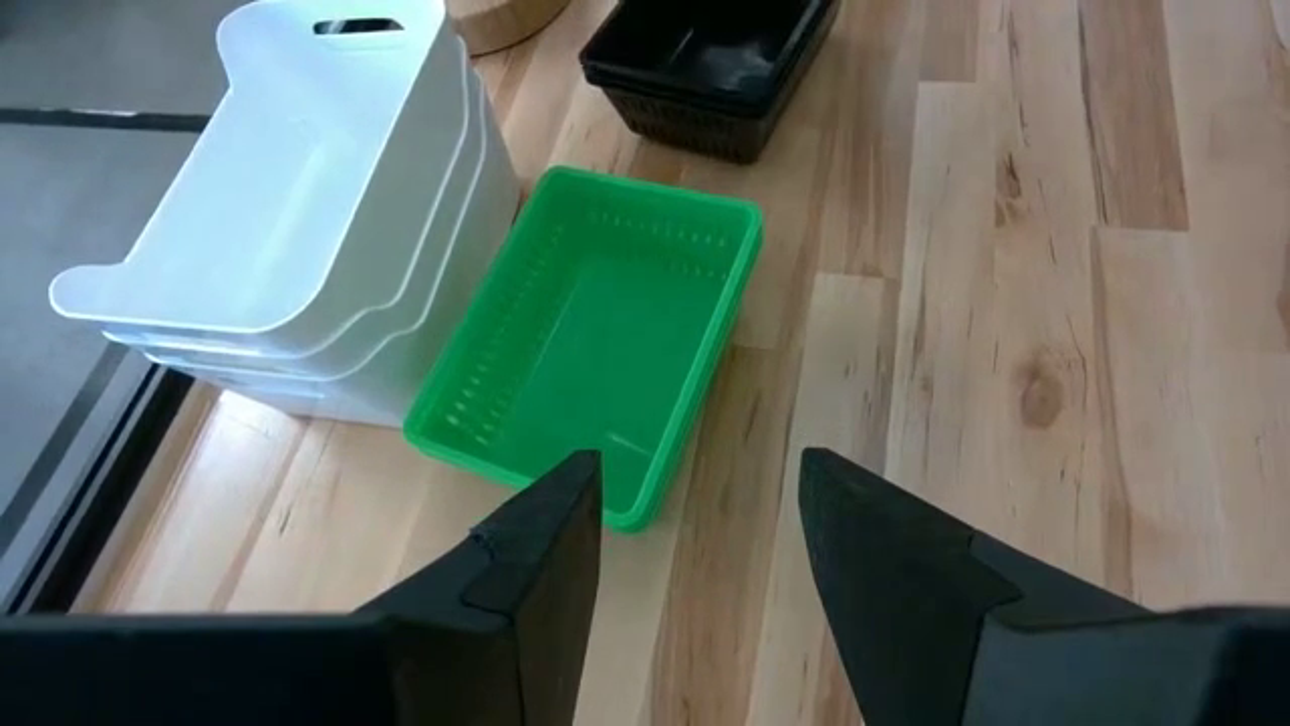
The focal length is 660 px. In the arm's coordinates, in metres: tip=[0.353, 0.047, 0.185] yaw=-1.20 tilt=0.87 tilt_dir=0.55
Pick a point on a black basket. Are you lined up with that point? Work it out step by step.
Black basket: pixel (696, 91)
Spot straight below the gripper: (768, 631)
Error right in the image ≈ -0.014 m
Error up in the image ≈ 0.276 m
Image right, in the arm's axes = (cos(yaw), sin(yaw)) = (cos(-1.20), sin(-1.20)) = (0.362, -0.932)
Image up, in the arm's axes = (-sin(yaw), cos(yaw)) = (0.932, 0.362)
Move = error right × image right + error up × image up = -0.014 × (0.362, -0.932) + 0.276 × (0.932, 0.362) = (0.252, 0.113) m
New position = tip + move = (0.353, 0.047) + (0.252, 0.113) = (0.605, 0.160) m
Distance to move = √(0.252² + 0.113²) = 0.276 m
Lined up (within 0.02 m)? 0.276 ≥ 0.02, so no
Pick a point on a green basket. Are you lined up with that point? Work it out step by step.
Green basket: pixel (579, 355)
Spot straight below the gripper: (768, 631)
Error right in the image ≈ -0.091 m
Error up in the image ≈ 0.142 m
Image right, in the arm's axes = (cos(yaw), sin(yaw)) = (cos(-1.20), sin(-1.20)) = (0.362, -0.932)
Image up, in the arm's axes = (-sin(yaw), cos(yaw)) = (0.932, 0.362)
Move = error right × image right + error up × image up = -0.091 × (0.362, -0.932) + 0.142 × (0.932, 0.362) = (0.099, 0.136) m
New position = tip + move = (0.353, 0.047) + (0.099, 0.136) = (0.452, 0.183) m
Distance to move = √(0.099² + 0.136²) = 0.168 m
Lined up (within 0.02 m)? 0.168 ≥ 0.02, so no
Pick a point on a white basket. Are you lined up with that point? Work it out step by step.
White basket: pixel (279, 238)
Spot straight below the gripper: (768, 631)
Error right in the image ≈ -0.269 m
Error up in the image ≈ 0.218 m
Image right, in the arm's axes = (cos(yaw), sin(yaw)) = (cos(-1.20), sin(-1.20)) = (0.362, -0.932)
Image up, in the arm's axes = (-sin(yaw), cos(yaw)) = (0.932, 0.362)
Move = error right × image right + error up × image up = -0.269 × (0.362, -0.932) + 0.218 × (0.932, 0.362) = (0.106, 0.330) m
New position = tip + move = (0.353, 0.047) + (0.106, 0.330) = (0.459, 0.377) m
Distance to move = √(0.106² + 0.330²) = 0.347 m
Lined up (within 0.02 m)? 0.347 ≥ 0.02, so no
